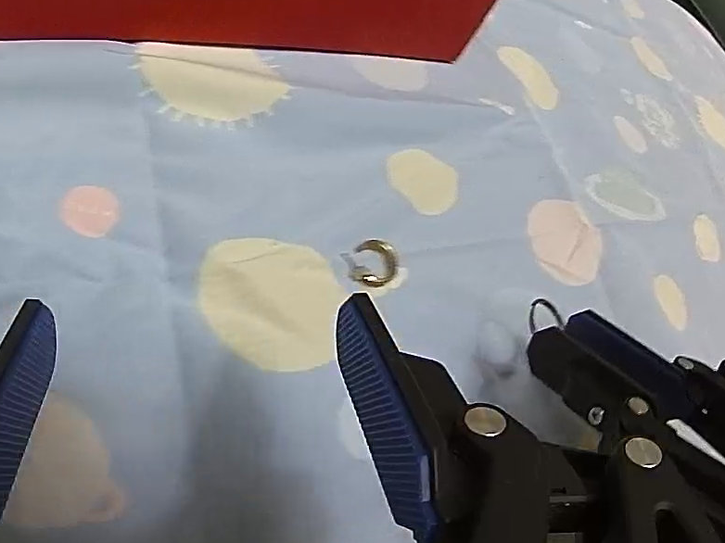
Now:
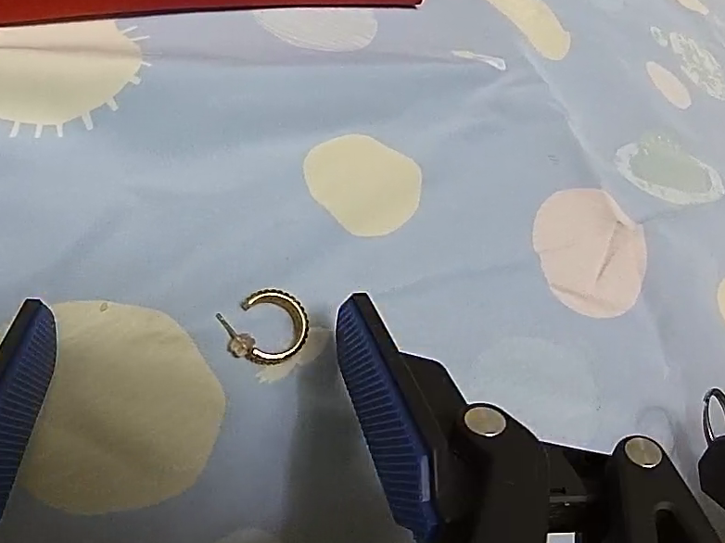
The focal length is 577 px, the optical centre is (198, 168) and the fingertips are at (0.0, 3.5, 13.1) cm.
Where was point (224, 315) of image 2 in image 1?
[346, 254]
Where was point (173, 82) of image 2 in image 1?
[303, 102]
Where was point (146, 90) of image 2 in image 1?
[290, 105]
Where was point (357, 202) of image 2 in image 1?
[420, 192]
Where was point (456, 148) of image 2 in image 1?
[480, 164]
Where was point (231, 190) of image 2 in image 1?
[345, 177]
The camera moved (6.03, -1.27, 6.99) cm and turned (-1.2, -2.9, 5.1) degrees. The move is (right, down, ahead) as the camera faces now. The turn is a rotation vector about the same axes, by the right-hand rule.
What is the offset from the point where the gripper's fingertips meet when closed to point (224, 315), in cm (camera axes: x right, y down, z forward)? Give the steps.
Same point in image 1: (346, 254)
Lens distortion: small
Without the rotation = (346, 254) rotated by (1.2, 2.9, -5.1) degrees = (384, 228)
Parallax in x = 384 - 224 = 160 px
Pixels from centre = 384 - 198 = 186 px
Depth = (focal length × move right - pixels from centre × move ahead) / parallax = (577 × 6.03 - 186 × 6.99) / 160 = (3479.31 - 1300.14) / 160 = 2179.17 / 160 = 13.6 cm
Right of the camera = (x - centre x) × depth / focal length = (224 - 198) × 13.6 / 577 = 0.6 cm
Down from the camera = (y - centre y) × depth / focal length = (315 - 168) × 13.6 / 577 = 3.5 cm
From the fingertips = (right, down, depth) - fingertips = (0.6, 3.5, 13.6) - (0.0, 3.5, 13.1) = (0.6, 0.0, 0.5) cm
Between the fingers? yes
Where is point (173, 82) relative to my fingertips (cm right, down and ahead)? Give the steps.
Same point in image 1: (303, 102)
Lens distortion: small
Without the rotation = (303, 102) rotated by (1.2, 2.9, -5.1) degrees = (327, 78)
Parallax in x = 327 - 173 = 154 px
Pixels from centre = 327 - 198 = 129 px
Depth = (focal length × move right - pixels from centre × move ahead) / parallax = (577 × 6.03 - 129 × 6.99) / 154 = (3479.31 - 901.71) / 154 = 2577.6 / 154 = 16.7 cm
Right of the camera = (x - centre x) × depth / focal length = (173 - 198) × 16.7 / 577 = -0.7 cm
Down from the camera = (y - centre y) × depth / focal length = (82 - 168) × 16.7 / 577 = -2.5 cm
From the fingertips = (right, down, depth) - fingertips = (-0.7, -2.5, 16.7) - (0.0, 3.5, 13.1) = (-0.7, -6.0, 3.6) cm
Between the fingers? no
